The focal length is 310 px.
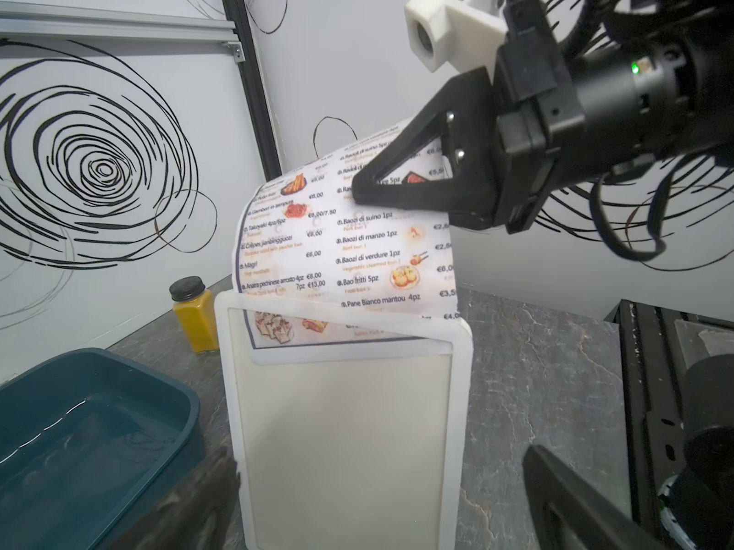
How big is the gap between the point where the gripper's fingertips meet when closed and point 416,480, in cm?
11.1

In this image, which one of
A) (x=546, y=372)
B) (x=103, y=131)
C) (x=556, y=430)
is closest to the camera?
(x=556, y=430)

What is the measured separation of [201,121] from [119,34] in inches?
6.33

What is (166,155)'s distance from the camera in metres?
0.582

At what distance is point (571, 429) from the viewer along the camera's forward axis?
319 mm

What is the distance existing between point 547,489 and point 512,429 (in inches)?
11.57

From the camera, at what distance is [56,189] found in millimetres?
477

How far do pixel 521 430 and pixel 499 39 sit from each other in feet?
1.102

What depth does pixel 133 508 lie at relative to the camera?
24.7cm

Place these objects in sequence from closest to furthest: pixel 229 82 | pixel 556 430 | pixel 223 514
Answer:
pixel 223 514 < pixel 556 430 < pixel 229 82

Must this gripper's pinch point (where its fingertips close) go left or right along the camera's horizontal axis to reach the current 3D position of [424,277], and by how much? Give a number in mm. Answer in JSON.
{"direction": "right", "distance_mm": 28}

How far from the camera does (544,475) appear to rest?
7.9 cm

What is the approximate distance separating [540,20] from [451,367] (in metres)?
0.148

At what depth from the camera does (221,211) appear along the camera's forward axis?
0.688 metres

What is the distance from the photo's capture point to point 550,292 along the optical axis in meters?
0.524

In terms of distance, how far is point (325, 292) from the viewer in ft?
0.595

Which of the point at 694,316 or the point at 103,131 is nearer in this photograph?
the point at 694,316

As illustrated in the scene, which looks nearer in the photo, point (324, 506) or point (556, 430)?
point (324, 506)

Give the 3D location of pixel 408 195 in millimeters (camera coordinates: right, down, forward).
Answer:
(22, -40, 163)

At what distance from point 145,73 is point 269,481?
2.064 feet

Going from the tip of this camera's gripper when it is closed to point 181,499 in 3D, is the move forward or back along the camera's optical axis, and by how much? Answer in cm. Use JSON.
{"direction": "back", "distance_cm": 2.4}

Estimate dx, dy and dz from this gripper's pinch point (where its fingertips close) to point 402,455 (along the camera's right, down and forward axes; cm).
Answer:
(1.8, 5.0, 8.7)

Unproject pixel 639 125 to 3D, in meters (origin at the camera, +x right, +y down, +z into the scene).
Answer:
(0.118, -0.061, 0.129)

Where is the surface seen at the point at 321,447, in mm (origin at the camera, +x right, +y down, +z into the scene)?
(-29, 105, 201)

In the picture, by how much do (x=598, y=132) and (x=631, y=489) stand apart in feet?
1.024

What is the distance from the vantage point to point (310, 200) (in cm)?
19.6

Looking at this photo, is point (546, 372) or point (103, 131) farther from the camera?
point (103, 131)
